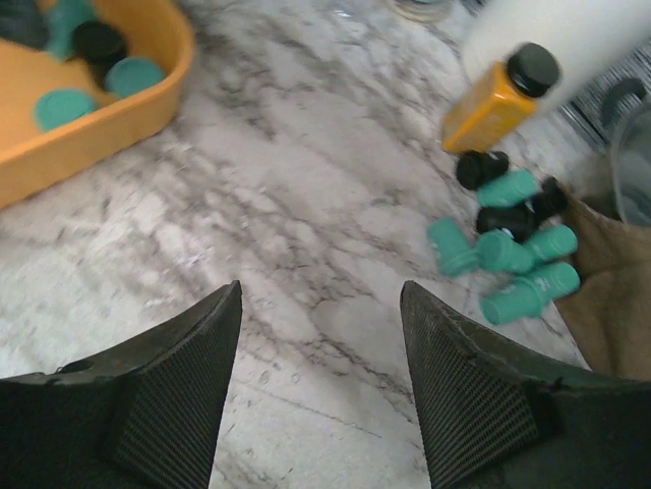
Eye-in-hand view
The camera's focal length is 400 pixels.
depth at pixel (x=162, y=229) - 284 mm.
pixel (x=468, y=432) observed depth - 81 mm.
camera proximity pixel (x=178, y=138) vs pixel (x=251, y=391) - Pixel (x=251, y=391).
